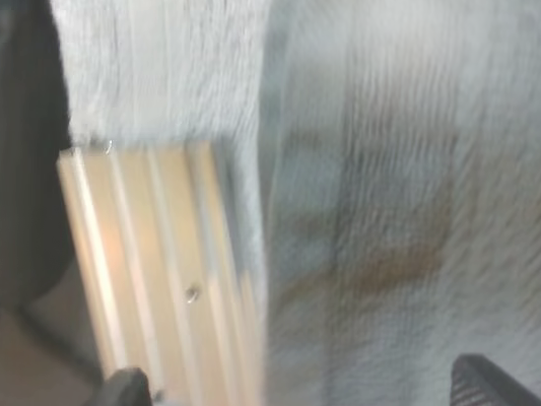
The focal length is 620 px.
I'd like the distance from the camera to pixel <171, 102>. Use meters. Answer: 0.276
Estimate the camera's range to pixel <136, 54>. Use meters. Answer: 0.277
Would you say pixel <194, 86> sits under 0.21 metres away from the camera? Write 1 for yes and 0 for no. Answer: 0
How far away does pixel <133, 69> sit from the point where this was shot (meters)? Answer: 0.280
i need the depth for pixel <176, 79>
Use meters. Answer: 0.271
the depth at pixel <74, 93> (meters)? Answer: 0.301
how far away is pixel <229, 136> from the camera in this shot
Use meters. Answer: 0.265
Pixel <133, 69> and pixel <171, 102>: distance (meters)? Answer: 0.024
